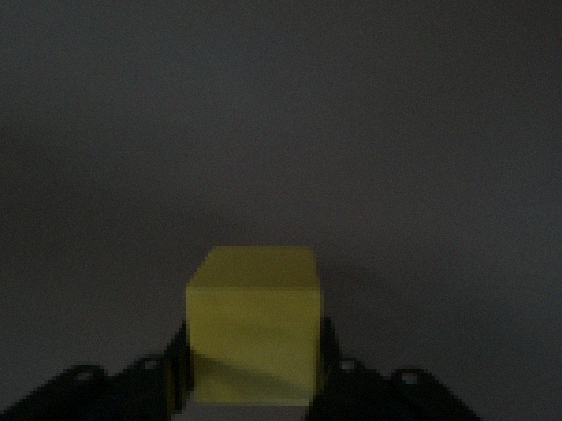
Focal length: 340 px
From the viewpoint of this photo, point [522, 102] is twenty-two centimetres away.
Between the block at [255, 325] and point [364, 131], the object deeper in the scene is point [364, 131].
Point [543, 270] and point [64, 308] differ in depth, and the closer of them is point [543, 270].
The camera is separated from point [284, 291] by twelve centimetres.
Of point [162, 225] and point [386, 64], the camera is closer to point [386, 64].
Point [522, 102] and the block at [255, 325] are twenty-two centimetres apart.
